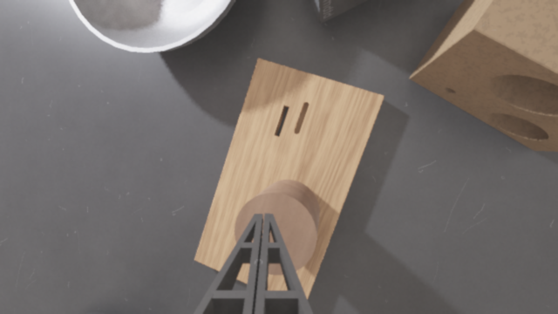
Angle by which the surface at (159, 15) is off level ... 5 deg
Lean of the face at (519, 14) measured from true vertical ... 90 deg
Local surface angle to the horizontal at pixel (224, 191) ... 0 deg
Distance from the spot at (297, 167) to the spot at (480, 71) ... 5.3 in
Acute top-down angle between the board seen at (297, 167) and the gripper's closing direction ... 71 deg
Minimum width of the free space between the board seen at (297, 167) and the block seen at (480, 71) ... 1.0 in
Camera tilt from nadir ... 11 deg
